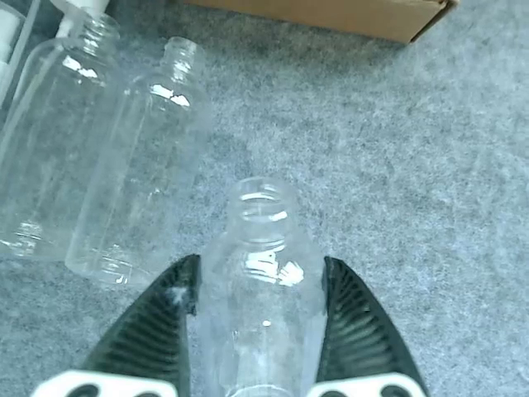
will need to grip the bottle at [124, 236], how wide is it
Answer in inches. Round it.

2 inches

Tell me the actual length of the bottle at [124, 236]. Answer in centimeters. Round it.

13 centimeters

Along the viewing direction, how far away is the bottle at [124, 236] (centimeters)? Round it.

19 centimeters

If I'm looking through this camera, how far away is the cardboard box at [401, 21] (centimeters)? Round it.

17 centimeters

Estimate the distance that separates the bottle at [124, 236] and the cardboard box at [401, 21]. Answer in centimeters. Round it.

17 centimeters

